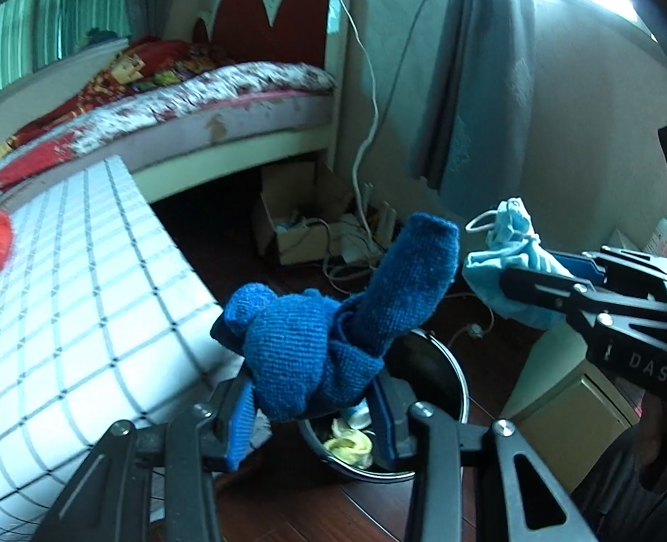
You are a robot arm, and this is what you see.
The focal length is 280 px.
Operator: How far from the camera would you say point (401, 104) is? Roughly is fine. Reply in plain English.
Robot: The depth of point (401, 104) is 73 centimetres.
Operator: How far from the camera would you say point (241, 216) is? Roughly is fine. Reply in plain English.
Robot: The camera is separated from point (241, 216) by 103 centimetres.
Operator: How far away does point (501, 330) sit from the point where this was shot? Roughly is fine. Reply in plain English.
Robot: Point (501, 330) has a depth from the camera of 73 centimetres.
